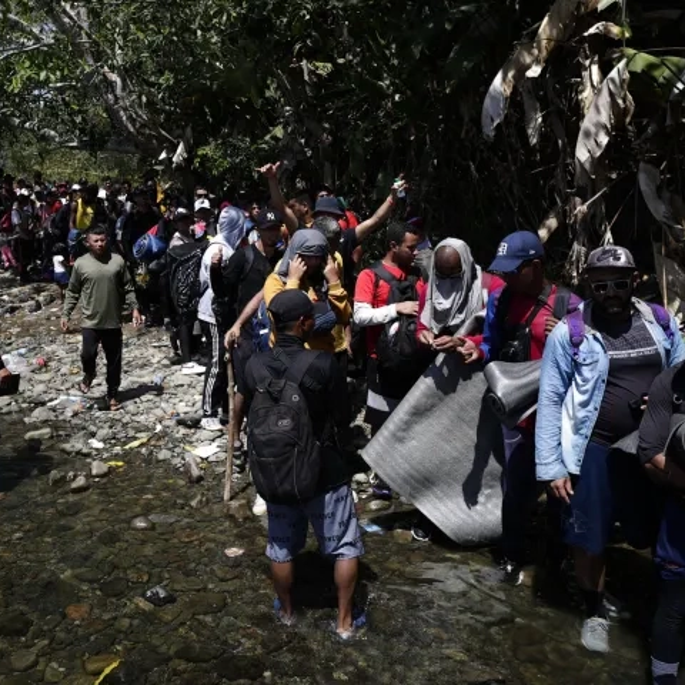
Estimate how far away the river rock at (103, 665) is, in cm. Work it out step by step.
Opposite edges: (84, 668), (121, 659)
Real size ≈ 17.7 cm
Size in pixels = √((121 − 84)² + (668 − 659)²) = 38 px
Focal length ≈ 810 px
Distance = focal length × real size / size in pixels = 810 × 17.7 / 38 = 377.3 cm
